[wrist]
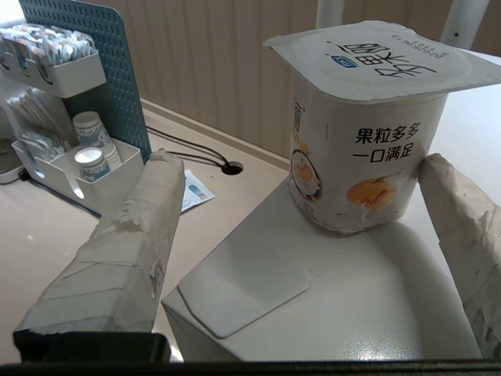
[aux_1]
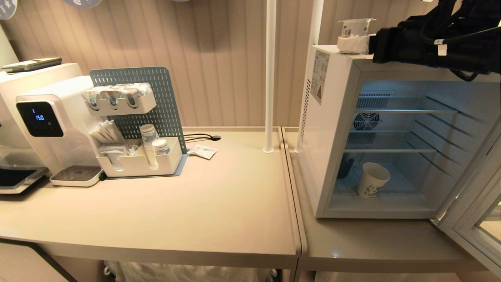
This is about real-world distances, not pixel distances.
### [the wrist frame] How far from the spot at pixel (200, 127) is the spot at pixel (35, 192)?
18.0 in

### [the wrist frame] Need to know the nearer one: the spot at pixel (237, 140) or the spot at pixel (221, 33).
The spot at pixel (221, 33)

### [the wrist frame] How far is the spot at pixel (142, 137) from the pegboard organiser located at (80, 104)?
8.0 in

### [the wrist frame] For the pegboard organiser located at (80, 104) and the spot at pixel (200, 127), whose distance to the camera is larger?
The spot at pixel (200, 127)

